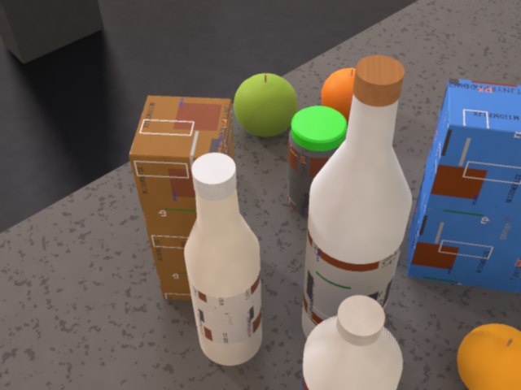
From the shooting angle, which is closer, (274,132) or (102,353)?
(102,353)

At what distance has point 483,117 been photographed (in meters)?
0.49

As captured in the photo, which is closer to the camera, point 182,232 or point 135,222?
point 182,232

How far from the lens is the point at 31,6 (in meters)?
2.25

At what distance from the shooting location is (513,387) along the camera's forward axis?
1.680 feet

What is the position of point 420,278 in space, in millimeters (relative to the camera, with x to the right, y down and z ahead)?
(163, 85, 640)

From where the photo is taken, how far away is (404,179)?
17.79 inches

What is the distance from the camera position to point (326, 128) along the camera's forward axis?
2.041 feet

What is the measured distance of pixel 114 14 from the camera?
2.58 metres

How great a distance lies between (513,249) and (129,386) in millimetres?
374

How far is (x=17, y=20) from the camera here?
2.24m

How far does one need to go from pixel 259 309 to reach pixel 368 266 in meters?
0.12

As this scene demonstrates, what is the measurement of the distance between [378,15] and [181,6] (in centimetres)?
81.3

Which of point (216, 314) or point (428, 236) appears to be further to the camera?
point (428, 236)

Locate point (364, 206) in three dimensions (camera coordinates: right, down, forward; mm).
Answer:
(72, 8, 436)

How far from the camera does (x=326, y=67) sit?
88.2 cm
